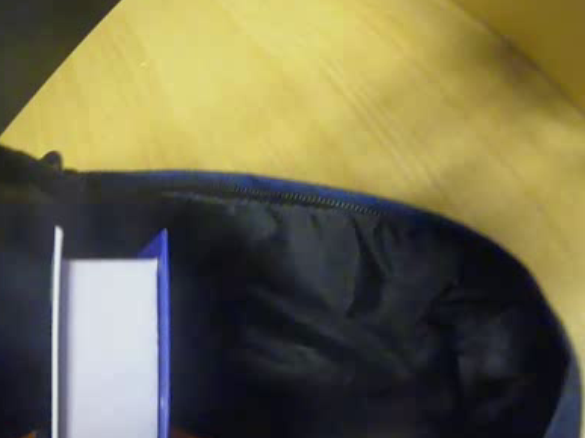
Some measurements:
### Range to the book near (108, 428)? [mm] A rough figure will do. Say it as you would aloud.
One hundred nineteen millimetres.

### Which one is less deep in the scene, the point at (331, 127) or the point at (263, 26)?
The point at (331, 127).

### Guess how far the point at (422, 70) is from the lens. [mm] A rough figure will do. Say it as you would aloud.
Two hundred eighty millimetres.

